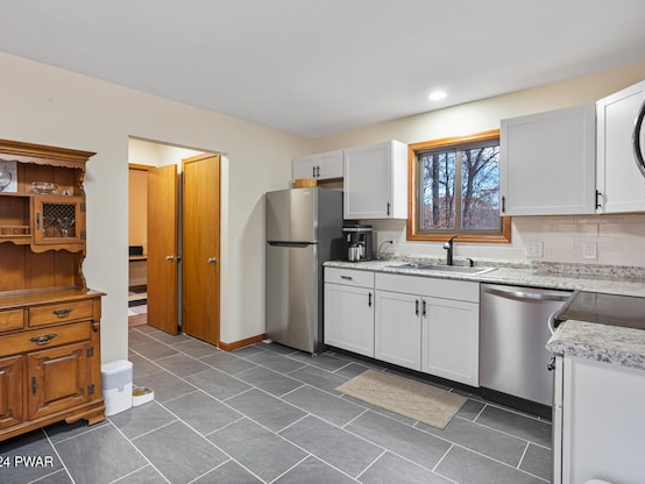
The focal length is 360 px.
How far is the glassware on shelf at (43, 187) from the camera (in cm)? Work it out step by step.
Edge pixels: (31, 187), (58, 188)
Real size ≈ 17.9 cm
Size in pixels = √((58 - 31)² + (188 - 187)²) = 27 px
Depth = focal length · real size / size in pixels = 360 · 17.9 / 27 = 238.7 cm
